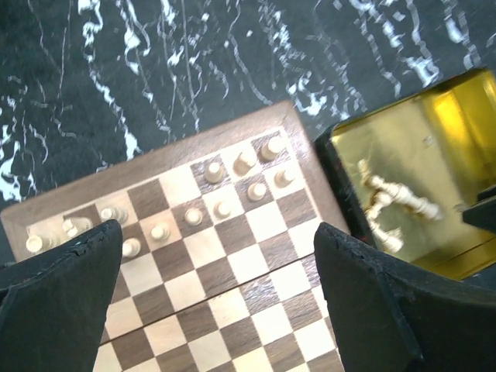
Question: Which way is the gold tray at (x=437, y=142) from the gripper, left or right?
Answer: Right.

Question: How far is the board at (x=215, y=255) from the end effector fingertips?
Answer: About 0.161 m.

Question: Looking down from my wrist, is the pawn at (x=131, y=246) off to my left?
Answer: Yes.

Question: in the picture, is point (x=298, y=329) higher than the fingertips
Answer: No.

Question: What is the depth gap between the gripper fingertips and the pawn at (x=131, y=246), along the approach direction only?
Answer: About 0.065 m.

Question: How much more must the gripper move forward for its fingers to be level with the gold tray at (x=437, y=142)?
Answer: About 0.178 m.

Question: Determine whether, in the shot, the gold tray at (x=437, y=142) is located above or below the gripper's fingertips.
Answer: Above.

